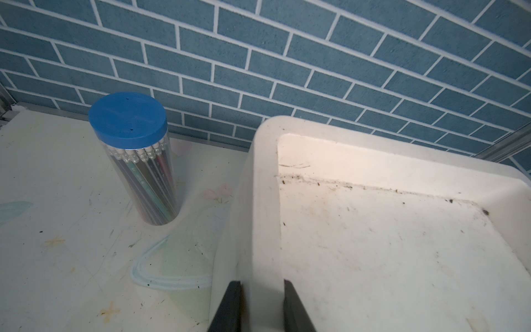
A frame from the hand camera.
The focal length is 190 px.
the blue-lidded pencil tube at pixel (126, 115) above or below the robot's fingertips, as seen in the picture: above
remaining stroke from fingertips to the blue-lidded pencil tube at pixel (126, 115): 13.5 cm
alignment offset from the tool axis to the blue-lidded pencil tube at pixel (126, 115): 13.6 cm to the left / 5.5 cm up
